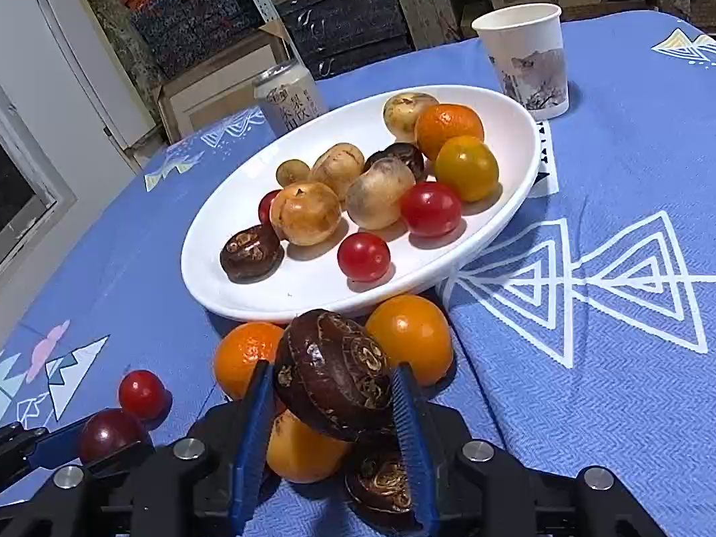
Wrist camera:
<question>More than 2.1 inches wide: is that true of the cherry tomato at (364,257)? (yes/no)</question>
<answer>no</answer>
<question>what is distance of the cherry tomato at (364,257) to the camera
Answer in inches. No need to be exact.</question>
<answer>roughly 8 inches</answer>
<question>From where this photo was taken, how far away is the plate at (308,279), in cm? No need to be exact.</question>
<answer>roughly 25 centimetres</answer>
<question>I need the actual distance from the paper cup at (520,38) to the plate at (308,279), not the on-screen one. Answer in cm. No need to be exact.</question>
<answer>roughly 22 centimetres</answer>
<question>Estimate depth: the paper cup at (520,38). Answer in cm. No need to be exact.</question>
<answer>roughly 24 centimetres</answer>
